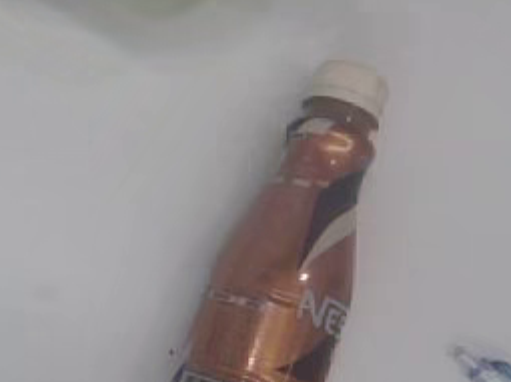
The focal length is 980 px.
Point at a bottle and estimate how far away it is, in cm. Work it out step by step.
Position in the image: (275, 303)
Opposite edges: (226, 240), (351, 282)
Size in the image = √((351 − 226)² + (282 − 240)²) = 132 px
Actual size ≈ 5.2 cm
Distance from the camera = focal length × actual size / size in the image = 980 × 5.2 / 132 = 38.6 cm
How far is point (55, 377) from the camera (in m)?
0.407
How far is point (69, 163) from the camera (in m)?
0.415
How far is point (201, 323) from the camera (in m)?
0.380
